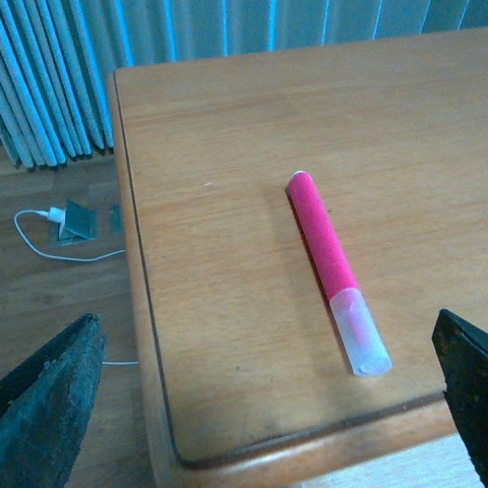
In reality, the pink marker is 0.6 inches wide.
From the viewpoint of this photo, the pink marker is 7.8 inches away.
